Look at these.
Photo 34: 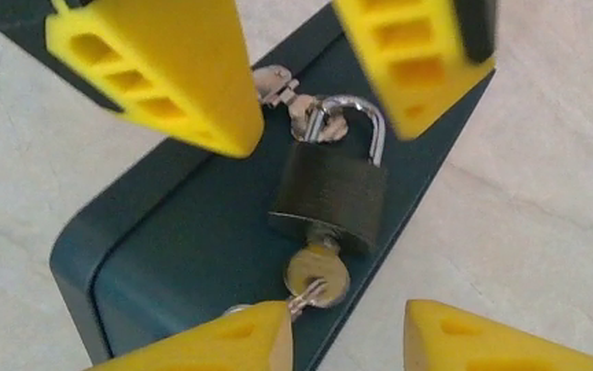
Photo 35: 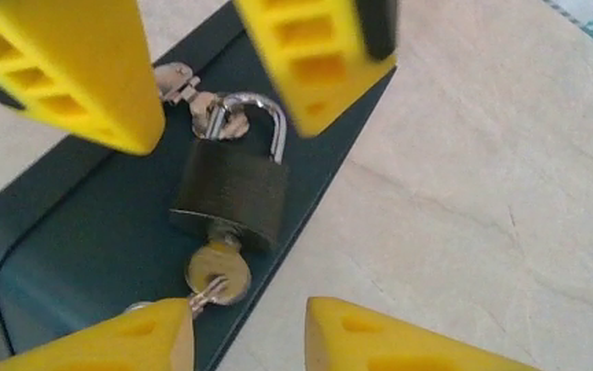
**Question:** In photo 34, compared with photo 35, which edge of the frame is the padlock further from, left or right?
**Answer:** left

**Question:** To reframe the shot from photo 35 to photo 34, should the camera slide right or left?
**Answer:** left

